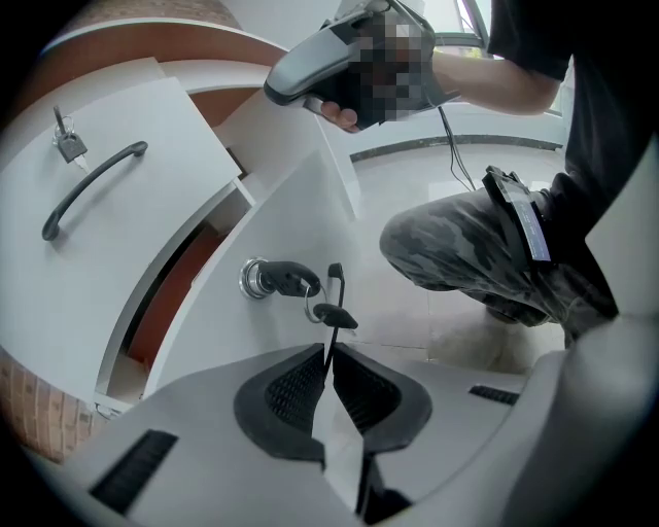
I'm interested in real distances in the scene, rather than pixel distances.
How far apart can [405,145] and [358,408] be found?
1.889 meters

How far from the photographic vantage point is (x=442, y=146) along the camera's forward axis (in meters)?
1.135

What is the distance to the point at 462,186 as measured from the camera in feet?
2.286

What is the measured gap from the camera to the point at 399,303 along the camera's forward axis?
0.457 m

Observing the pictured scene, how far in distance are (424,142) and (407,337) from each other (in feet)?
5.764

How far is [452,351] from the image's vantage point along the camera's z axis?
0.311 metres

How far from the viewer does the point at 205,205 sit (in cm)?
15.1

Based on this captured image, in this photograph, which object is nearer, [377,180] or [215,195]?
[215,195]

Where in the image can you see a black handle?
(88, 182)

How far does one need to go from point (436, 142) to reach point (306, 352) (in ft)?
6.331

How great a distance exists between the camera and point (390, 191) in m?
0.892

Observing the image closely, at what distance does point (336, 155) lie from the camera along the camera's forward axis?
0.818 metres

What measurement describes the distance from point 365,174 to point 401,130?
64.6 centimetres

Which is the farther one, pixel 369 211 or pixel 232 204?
pixel 369 211

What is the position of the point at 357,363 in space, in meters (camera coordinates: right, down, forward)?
(0.015, 0.055, 0.076)

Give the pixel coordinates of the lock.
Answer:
(270,278)

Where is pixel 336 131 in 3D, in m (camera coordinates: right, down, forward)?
(0.037, -0.765, 0.732)

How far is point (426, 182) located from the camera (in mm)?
830

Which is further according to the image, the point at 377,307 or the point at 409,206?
the point at 409,206
